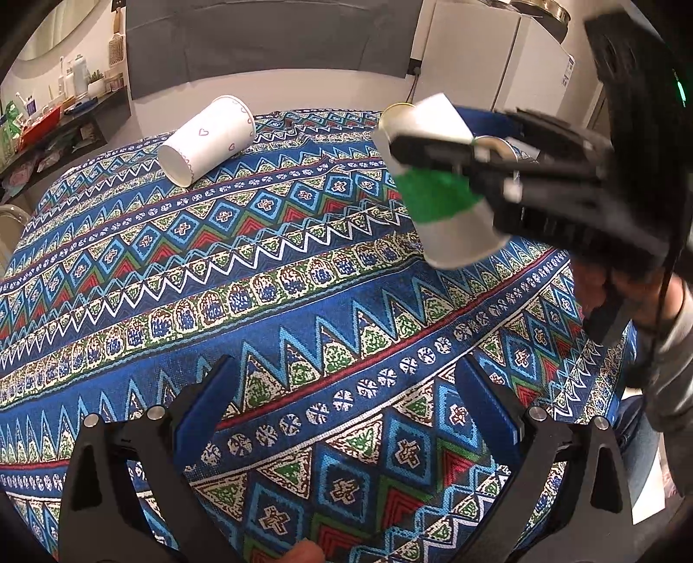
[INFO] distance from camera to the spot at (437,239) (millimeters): 144
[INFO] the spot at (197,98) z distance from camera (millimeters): 690
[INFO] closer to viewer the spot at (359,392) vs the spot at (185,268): spot at (359,392)
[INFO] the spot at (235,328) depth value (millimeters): 139
